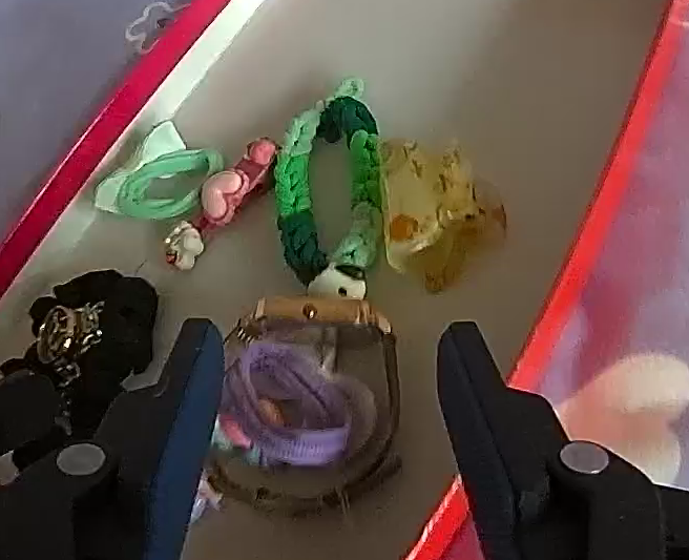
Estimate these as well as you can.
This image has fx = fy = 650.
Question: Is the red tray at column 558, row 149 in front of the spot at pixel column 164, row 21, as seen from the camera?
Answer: Yep.

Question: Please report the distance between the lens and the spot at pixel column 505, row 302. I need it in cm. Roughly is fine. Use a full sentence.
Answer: The spot at pixel column 505, row 302 sits 18 centimetres from the camera.

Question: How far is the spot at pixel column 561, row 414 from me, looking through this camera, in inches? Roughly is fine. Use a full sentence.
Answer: The depth of the spot at pixel column 561, row 414 is 6 inches.

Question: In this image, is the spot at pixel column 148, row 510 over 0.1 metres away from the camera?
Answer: Nope.

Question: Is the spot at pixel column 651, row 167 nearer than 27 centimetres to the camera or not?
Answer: Yep.

